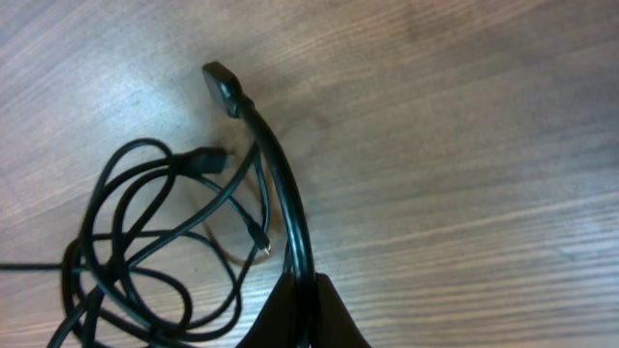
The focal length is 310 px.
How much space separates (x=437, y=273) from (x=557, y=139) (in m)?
0.120

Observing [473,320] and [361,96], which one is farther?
[473,320]

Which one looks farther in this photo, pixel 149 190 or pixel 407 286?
pixel 149 190

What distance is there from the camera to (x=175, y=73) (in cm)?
24.9

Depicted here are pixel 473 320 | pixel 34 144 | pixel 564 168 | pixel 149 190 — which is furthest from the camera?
pixel 34 144

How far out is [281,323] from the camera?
0.208ft

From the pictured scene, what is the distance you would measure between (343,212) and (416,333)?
0.397ft

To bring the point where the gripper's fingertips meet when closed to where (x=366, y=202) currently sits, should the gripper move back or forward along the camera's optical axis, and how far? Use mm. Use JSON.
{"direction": "forward", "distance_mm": 141}

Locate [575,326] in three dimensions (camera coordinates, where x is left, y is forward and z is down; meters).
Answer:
(-0.191, 0.220, 0.108)

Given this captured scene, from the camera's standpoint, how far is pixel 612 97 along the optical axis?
17.7 cm

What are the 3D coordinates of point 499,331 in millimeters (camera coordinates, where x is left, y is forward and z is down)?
(-148, 237, 120)

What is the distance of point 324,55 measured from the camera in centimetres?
21.4

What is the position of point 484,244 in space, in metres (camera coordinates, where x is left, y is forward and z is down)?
(-0.126, 0.221, 0.050)

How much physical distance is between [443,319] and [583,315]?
9.1cm

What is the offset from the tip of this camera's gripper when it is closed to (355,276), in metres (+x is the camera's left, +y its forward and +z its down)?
(-0.041, 0.163, 0.050)

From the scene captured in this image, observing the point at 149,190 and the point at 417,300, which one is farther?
the point at 149,190

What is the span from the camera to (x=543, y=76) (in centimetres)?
18.3

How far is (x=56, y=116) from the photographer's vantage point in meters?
0.297

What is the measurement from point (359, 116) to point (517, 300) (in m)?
0.177

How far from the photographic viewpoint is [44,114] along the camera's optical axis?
300mm

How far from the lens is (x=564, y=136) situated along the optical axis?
0.189 m

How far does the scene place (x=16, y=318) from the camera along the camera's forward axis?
16.64 inches

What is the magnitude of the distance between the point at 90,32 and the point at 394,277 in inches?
12.65

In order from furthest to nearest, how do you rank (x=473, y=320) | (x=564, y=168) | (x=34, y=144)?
(x=34, y=144)
(x=473, y=320)
(x=564, y=168)

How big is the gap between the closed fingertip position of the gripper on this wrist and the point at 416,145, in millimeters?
151

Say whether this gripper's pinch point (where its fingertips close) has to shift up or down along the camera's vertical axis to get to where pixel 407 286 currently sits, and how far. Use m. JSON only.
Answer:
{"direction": "down", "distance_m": 0.055}

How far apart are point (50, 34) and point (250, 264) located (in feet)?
0.878
